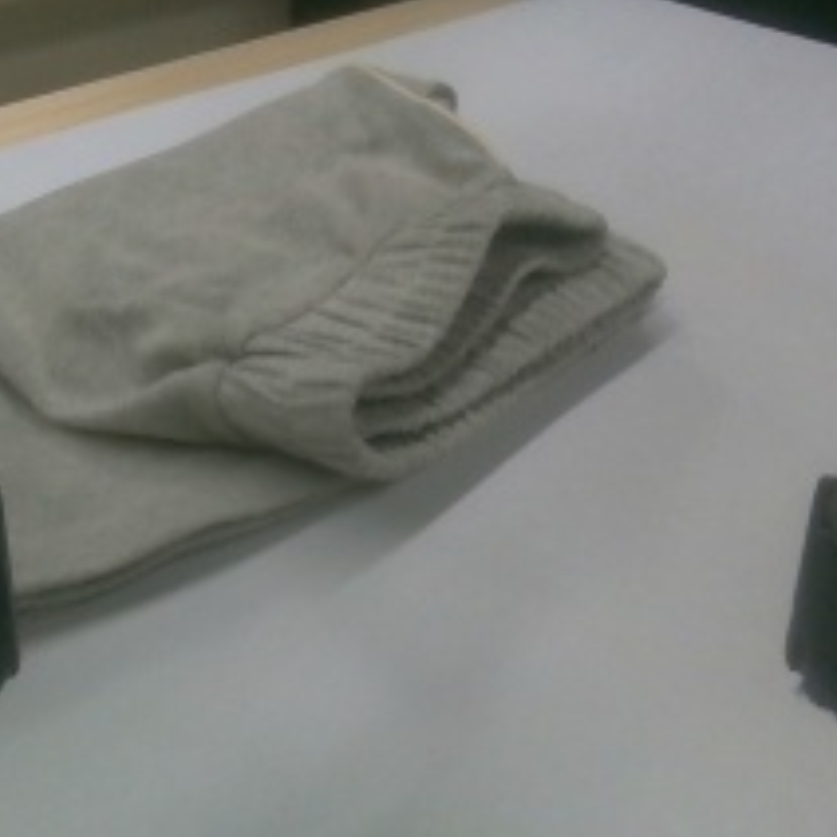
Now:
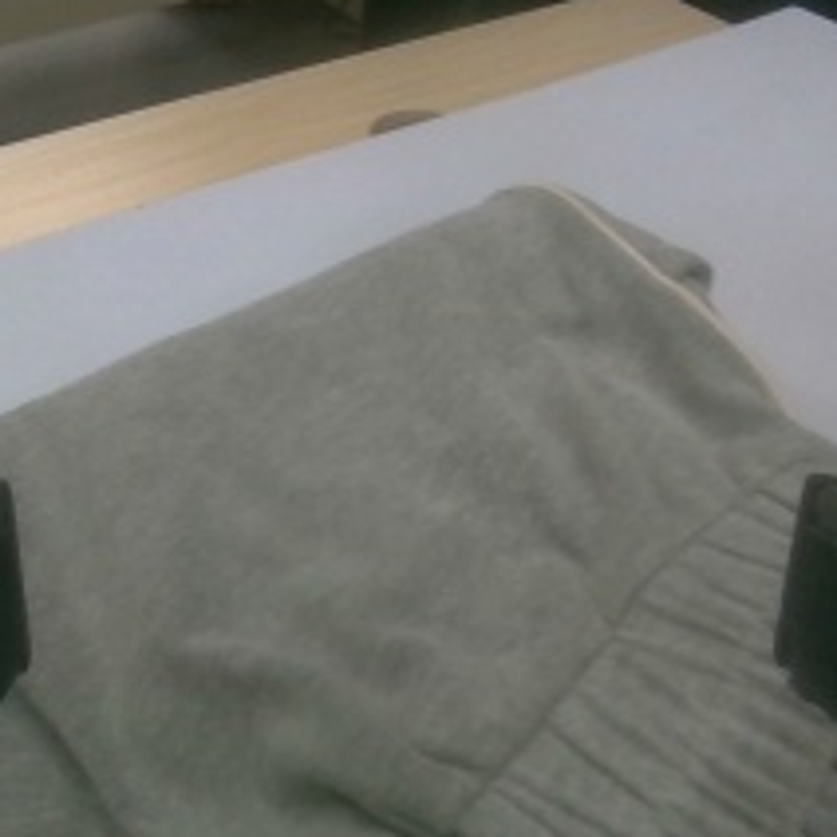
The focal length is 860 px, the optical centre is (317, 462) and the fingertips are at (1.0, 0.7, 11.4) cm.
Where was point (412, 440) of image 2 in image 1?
[247, 214]
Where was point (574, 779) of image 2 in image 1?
[324, 326]
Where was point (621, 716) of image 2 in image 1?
[358, 297]
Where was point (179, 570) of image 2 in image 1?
[80, 281]
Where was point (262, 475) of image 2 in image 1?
[141, 238]
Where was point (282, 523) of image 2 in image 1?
[153, 257]
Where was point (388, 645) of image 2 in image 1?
[218, 295]
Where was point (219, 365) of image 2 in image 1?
[114, 188]
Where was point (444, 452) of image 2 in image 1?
[267, 217]
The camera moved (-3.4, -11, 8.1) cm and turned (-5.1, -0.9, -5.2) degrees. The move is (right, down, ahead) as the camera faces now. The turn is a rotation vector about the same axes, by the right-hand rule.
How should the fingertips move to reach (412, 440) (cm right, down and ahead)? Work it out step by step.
Same point in image 1: (247, 214)
Lens distortion: small
Without the rotation = (247, 214) rotated by (5.1, 0.9, 5.2) degrees = (286, 124)
Parallax in y = 124 - 440 = -316 px
Pixels from centre = 124 - 462 = -338 px
Depth = (focal length × move down - pixels from centre × move ahead) / parallax = (860 × (-11) - (-338) × 8.1) / (-316) = (-9460 - (-2737.8)) / (-316) = -6722.2 / (-316) = 21.3 cm
Right of the camera = (x - centre x) × depth / focal length = (412 - 317) × 21.3 / 860 = 2.4 cm
Down from the camera = (y - centre y) × depth / focal length = (440 - 462) × 21.3 / 860 = -0.5 cm
Offset = (right, down, depth) - fingertips = (2.4, -0.5, 21.3) - (1.0, 0.7, 11.4) = (1.4, -1.2, 9.9) cm
If I closed now, would that point be between the fingertips? no
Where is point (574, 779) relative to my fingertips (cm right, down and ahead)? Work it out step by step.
Same point in image 1: (324, 326)
Lens distortion: small
Without the rotation = (324, 326) rotated by (5.1, 0.9, 5.2) degrees = (354, 248)
Parallax in y = 248 - 779 = -531 px
Pixels from centre = 248 - 462 = -214 px
Depth = (focal length × move down - pixels from centre × move ahead) / parallax = (860 × (-11) - (-214) × 8.1) / (-531) = (-9460 - (-1733.4)) / (-531) = -7726.6 / (-531) = 14.6 cm
Right of the camera = (x - centre x) × depth / focal length = (574 - 317) × 14.6 / 860 = 4.4 cm
Down from the camera = (y - centre y) × depth / focal length = (779 - 462) × 14.6 / 860 = 5.4 cm
Offset = (right, down, depth) - fingertips = (4.4, 5.4, 14.6) - (1.0, 0.7, 11.4) = (3.4, 4.7, 3.2) cm
If I closed now, would that point be between the fingertips? no
